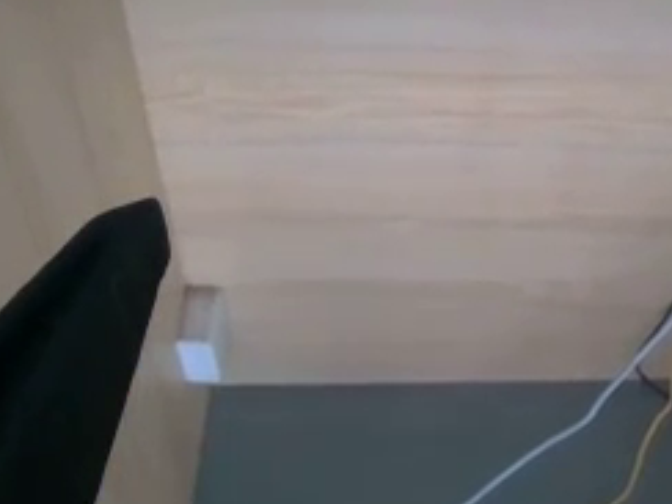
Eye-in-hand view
Depth reading at the surface at (494,340)? [centimetres] Reply in plain English.
=> Approximately 116.6 centimetres.
Tell me the distance between the surface at (232,417) and the surface at (527,329). [centimetres] Reply in plain English.
=> 39.0 centimetres or so.
i need the depth for the surface at (571,425)
[centimetres] Reply in plain English.
=> I'd estimate 117.5 centimetres.
Looking at this photo, what's the depth of the surface at (78,111)? [centimetres] Reply in plain English.
=> It's 72.1 centimetres away.
Which of the surface at (574,12) and the surface at (527,329) is at the greater distance from the camera? Reply in plain English.
=> The surface at (527,329).
How far is the surface at (596,436) from where the picture was taken? [centimetres] Reply in plain English.
=> It's roughly 116.4 centimetres from the lens.
